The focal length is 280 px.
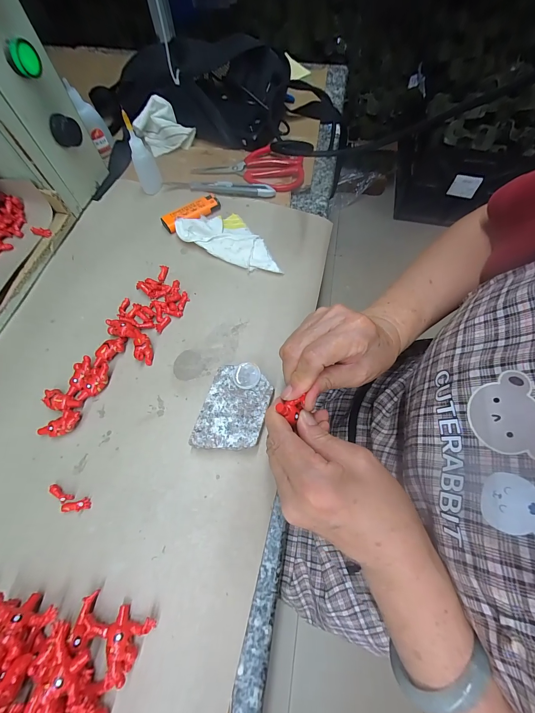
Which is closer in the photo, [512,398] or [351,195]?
[512,398]

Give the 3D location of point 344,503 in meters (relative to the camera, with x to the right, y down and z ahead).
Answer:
(0.045, 0.086, 0.166)

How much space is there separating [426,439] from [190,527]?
0.20 m

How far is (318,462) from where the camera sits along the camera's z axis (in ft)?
0.58

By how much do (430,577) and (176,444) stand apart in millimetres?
220

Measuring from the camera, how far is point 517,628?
5.40 inches

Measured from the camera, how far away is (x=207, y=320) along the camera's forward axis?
32.7cm

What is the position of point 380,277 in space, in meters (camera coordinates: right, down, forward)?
(0.519, -0.365, 1.304)

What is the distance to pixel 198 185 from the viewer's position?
0.41 meters

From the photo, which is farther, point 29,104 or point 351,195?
point 351,195

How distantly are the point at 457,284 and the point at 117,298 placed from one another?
1.271 feet

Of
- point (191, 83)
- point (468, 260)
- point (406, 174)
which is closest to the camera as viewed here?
point (468, 260)

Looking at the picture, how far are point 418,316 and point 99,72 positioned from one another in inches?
33.49

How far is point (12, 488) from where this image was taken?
259mm

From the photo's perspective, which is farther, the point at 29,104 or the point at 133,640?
the point at 29,104

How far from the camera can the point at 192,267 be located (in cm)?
35.9

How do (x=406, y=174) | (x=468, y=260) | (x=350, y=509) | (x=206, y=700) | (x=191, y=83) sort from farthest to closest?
(x=406, y=174), (x=191, y=83), (x=468, y=260), (x=206, y=700), (x=350, y=509)

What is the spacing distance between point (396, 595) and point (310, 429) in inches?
4.36

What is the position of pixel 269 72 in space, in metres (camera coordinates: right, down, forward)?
(0.004, -0.446, 0.443)

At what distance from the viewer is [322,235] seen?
0.39 meters

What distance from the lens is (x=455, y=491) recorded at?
17.9 centimetres

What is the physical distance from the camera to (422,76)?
146.2 cm

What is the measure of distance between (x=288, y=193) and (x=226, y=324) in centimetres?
23.0
